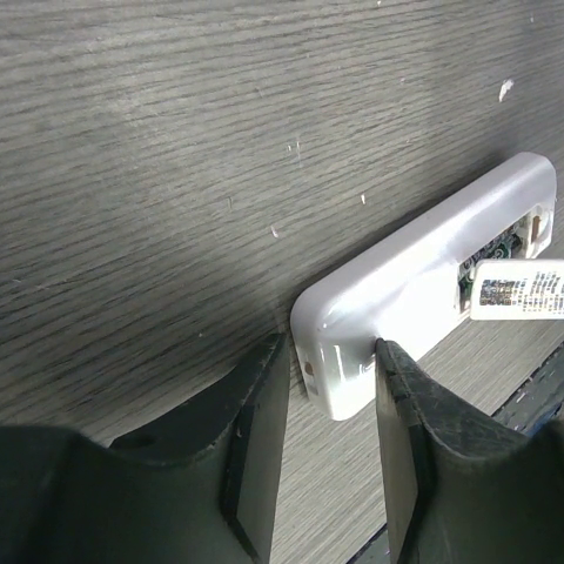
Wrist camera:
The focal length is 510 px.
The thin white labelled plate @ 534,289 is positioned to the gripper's right.
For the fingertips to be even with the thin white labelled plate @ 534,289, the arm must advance 2.6 centimeters.
